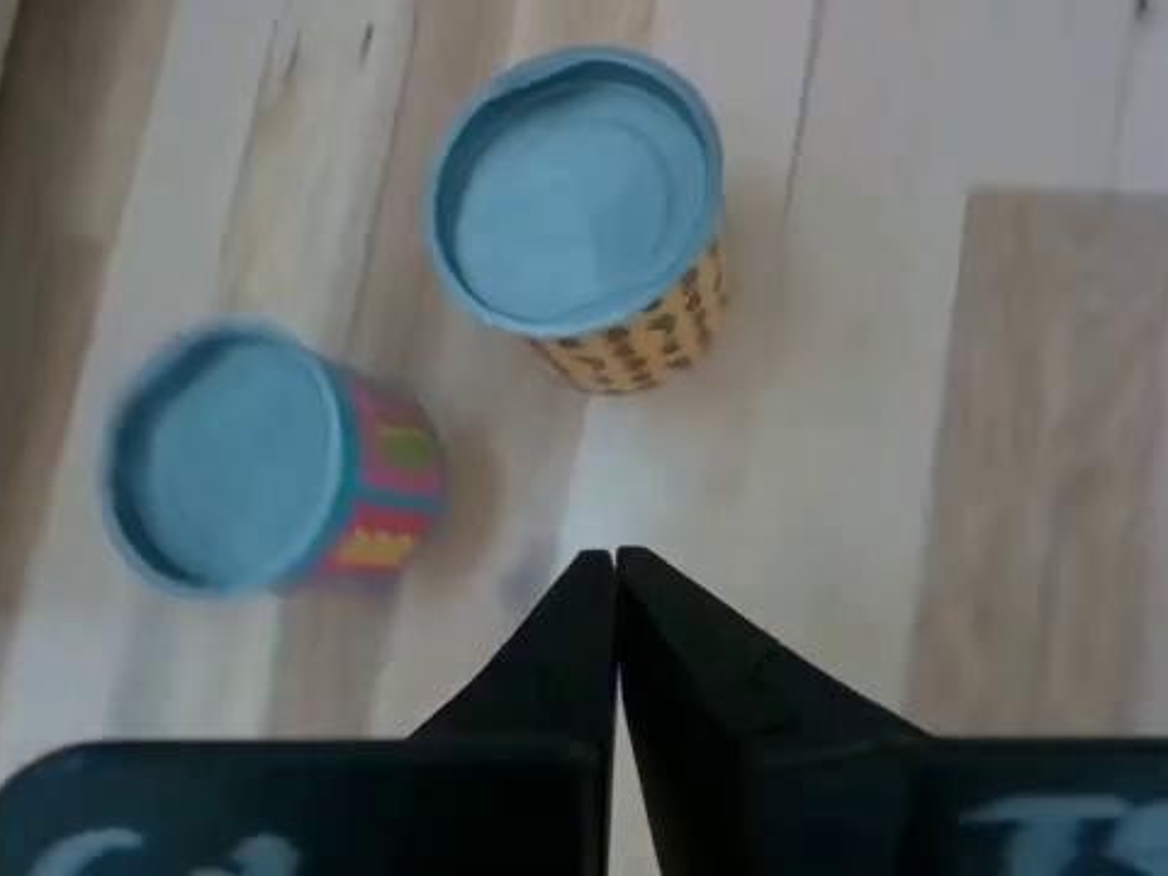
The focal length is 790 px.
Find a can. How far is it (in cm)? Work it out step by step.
Position in the image: (570, 222)
Edges: (427, 228), (719, 214)
Size in pixels = √((719 - 427)² + (228 - 214)²) = 292 px
Real size ≈ 6.2 cm
Distance = focal length · real size / size in pixels = 790 · 6.2 / 292 = 16.8 cm
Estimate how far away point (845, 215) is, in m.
0.204
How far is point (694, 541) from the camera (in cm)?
20.1
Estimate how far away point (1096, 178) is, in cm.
18.9
